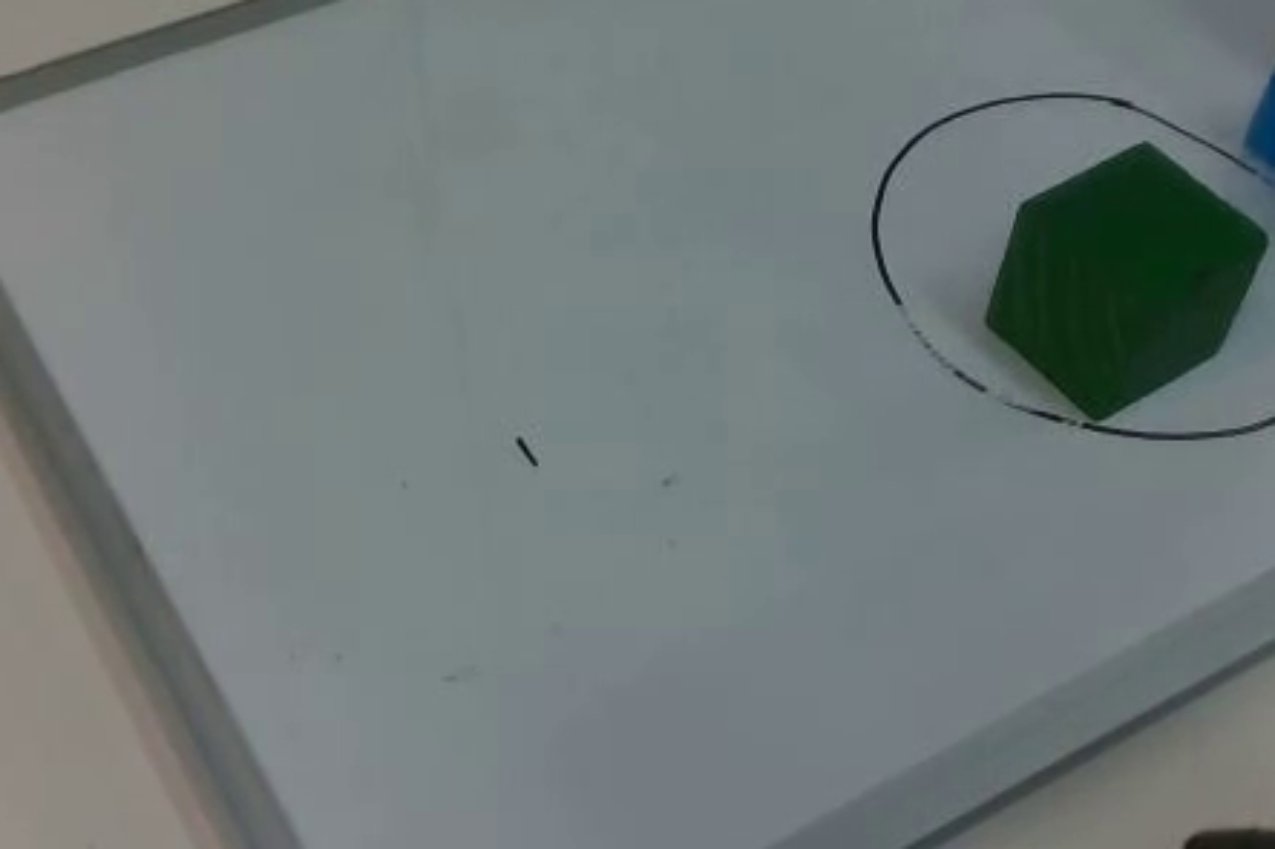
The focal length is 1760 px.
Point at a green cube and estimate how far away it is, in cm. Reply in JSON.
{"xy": [1129, 263], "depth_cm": 48.1}
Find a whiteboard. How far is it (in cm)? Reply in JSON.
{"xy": [585, 588], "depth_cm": 47.2}
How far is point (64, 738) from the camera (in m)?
0.444
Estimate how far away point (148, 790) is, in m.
0.434
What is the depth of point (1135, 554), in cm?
48.1
